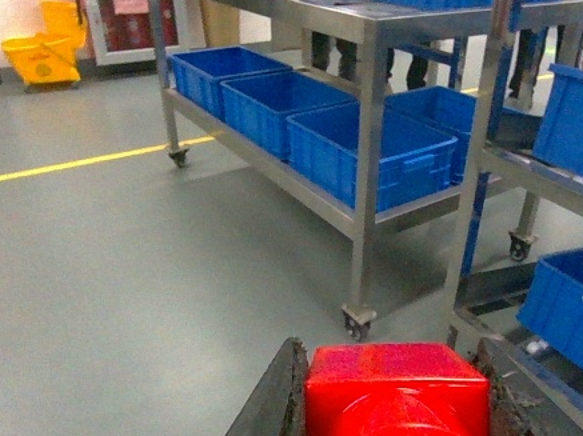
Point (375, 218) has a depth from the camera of 140.0 centimetres.
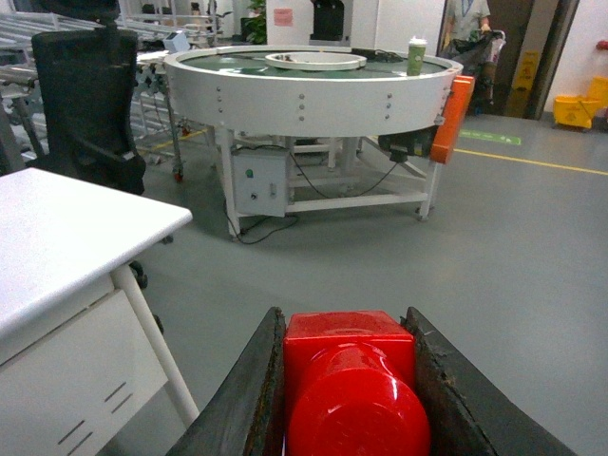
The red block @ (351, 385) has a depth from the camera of 7.1 centimetres.
